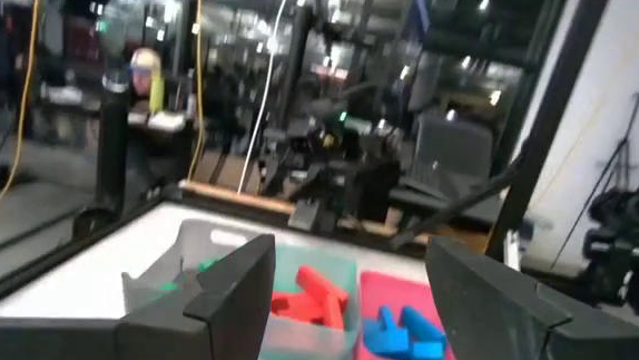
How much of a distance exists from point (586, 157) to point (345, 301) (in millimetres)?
2993

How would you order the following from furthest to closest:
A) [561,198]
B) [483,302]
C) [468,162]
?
[561,198]
[468,162]
[483,302]

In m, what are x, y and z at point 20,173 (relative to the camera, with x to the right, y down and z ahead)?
(-2.487, -0.056, 2.905)

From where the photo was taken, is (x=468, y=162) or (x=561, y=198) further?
(x=561, y=198)

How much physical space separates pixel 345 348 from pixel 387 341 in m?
0.053

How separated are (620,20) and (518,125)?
2.962 ft

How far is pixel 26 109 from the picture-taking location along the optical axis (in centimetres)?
222.9

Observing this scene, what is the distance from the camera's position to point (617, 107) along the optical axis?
2.640 metres

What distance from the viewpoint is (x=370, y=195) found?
1.068 m

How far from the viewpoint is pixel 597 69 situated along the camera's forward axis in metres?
2.620

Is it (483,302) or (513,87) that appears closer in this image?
(483,302)

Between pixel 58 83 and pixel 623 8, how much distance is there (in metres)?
4.160

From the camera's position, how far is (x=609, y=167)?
2712 millimetres

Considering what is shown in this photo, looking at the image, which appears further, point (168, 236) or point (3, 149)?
point (3, 149)

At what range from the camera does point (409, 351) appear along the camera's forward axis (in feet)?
1.294

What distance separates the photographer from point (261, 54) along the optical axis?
3146 millimetres

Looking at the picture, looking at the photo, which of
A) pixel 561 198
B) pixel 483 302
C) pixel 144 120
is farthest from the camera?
pixel 561 198

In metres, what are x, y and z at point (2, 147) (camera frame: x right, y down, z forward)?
(-2.549, -0.260, 2.811)

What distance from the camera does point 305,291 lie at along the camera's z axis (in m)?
0.527

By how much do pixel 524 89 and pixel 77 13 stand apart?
3.691 meters

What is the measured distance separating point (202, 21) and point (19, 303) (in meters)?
3.183

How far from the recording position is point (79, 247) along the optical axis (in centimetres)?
53.3

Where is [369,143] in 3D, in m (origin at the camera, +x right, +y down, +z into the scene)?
(0.110, -0.082, 0.816)
